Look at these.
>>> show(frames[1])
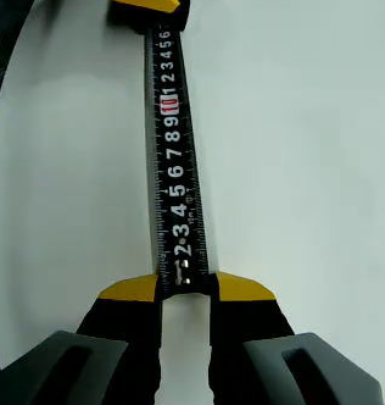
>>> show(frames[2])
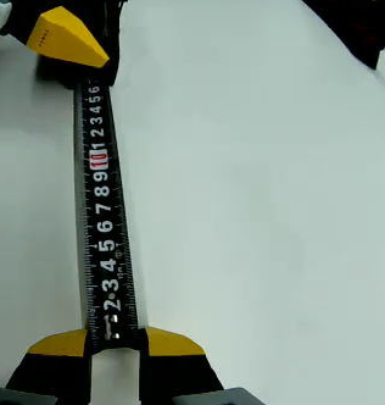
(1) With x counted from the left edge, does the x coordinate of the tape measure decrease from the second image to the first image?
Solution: No
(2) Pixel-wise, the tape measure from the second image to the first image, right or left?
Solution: Right
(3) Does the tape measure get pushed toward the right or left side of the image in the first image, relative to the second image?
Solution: Right
